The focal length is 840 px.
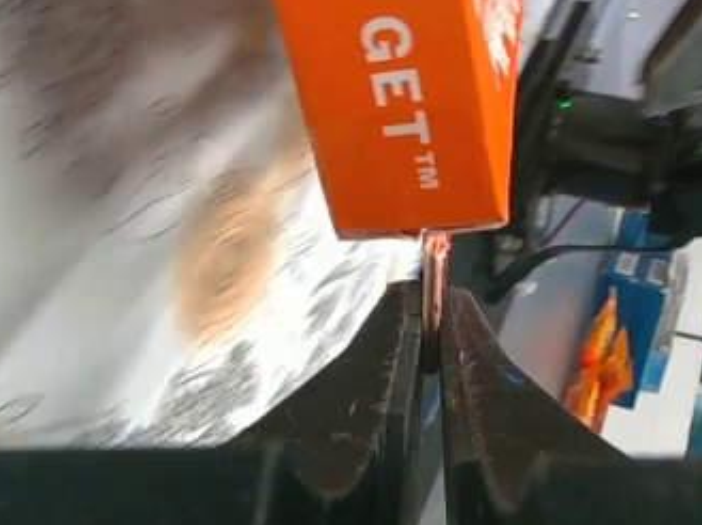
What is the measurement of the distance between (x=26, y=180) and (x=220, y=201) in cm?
5.8

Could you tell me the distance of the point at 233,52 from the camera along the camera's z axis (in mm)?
184

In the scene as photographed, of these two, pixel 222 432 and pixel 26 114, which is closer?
pixel 26 114

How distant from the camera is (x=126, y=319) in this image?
0.174 m

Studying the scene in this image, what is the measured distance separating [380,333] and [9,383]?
0.233ft

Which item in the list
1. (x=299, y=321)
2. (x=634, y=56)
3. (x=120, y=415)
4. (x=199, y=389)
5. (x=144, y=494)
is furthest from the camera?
(x=634, y=56)

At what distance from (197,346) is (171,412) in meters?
0.016

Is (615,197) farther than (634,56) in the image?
No

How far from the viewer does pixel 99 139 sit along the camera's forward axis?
15.4cm

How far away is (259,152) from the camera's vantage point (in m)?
0.204

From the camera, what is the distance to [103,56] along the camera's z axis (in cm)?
14.9

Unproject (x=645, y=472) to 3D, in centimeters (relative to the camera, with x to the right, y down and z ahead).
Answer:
(1.2, 0.8, 3.2)

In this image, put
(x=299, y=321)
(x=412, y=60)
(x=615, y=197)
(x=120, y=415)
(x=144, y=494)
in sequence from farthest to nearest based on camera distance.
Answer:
(x=615, y=197), (x=299, y=321), (x=120, y=415), (x=412, y=60), (x=144, y=494)

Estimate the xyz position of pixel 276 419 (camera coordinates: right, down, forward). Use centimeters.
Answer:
(-0.7, 1.6, 8.8)

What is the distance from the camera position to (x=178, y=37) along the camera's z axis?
16.6 cm

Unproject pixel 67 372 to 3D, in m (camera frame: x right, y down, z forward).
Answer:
(-0.052, 0.020, 0.162)

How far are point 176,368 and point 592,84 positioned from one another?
477 mm

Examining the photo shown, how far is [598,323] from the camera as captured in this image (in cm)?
82.9

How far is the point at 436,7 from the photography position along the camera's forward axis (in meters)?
0.098

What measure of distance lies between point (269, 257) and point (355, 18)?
125 millimetres

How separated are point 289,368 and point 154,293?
0.246 feet

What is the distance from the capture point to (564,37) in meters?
0.476

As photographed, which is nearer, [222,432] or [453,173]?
[453,173]
